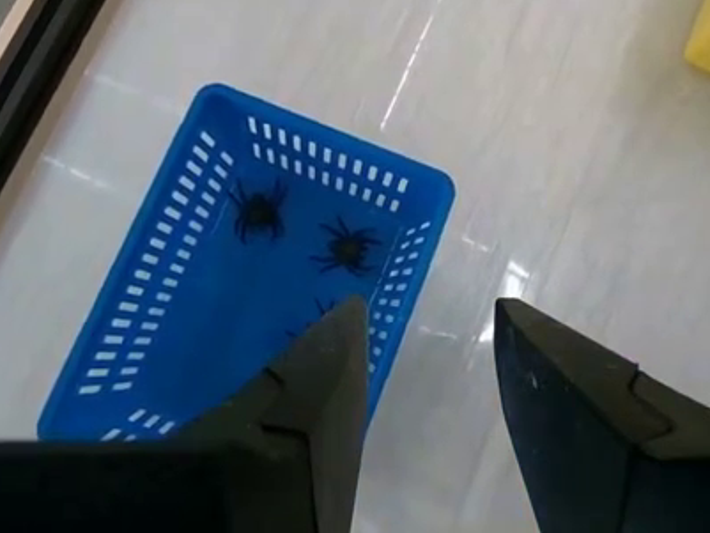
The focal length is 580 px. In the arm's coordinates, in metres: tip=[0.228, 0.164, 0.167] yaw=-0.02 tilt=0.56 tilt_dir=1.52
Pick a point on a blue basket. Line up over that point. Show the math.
Blue basket: pixel (209, 298)
Spot straight below the gripper: (403, 334)
Offset right in the picture: about -0.089 m
Offset up in the picture: about 0.018 m
Picture right, in the arm's axes = (cos(yaw), sin(yaw)) = (cos(-0.02), sin(-0.02)) = (1.000, -0.020)
Picture up, in the arm's axes = (-sin(yaw), cos(yaw)) = (0.020, 1.000)
Move = offset right * picture right + offset up * picture up = -0.089 * (1.000, -0.020) + 0.018 * (0.020, 1.000) = (-0.089, 0.020) m
Goal = tip + move = (0.228, 0.164) + (-0.089, 0.020) = (0.139, 0.184) m
Length of the move = sqrt((-0.089)^2 + 0.020^2) = 0.091 m
Lined up before the move (within 0.02 m)? 0.091 >= 0.02, so no
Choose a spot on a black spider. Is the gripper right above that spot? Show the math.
Black spider: pixel (257, 206)
Spot straight below the gripper: (403, 334)
Offset right in the picture: about -0.068 m
Offset up in the picture: about 0.063 m
Picture right, in the arm's axes = (cos(yaw), sin(yaw)) = (cos(-0.02), sin(-0.02)) = (1.000, -0.020)
Picture up, in the arm's axes = (-sin(yaw), cos(yaw)) = (0.020, 1.000)
Move = offset right * picture right + offset up * picture up = -0.068 * (1.000, -0.020) + 0.063 * (0.020, 1.000) = (-0.067, 0.064) m
Goal = tip + move = (0.228, 0.164) + (-0.067, 0.064) = (0.161, 0.228) m
Length of the move = sqrt((-0.067)^2 + 0.064^2) = 0.093 m
Lined up (within 0.02 m)? 0.093 >= 0.02, so no
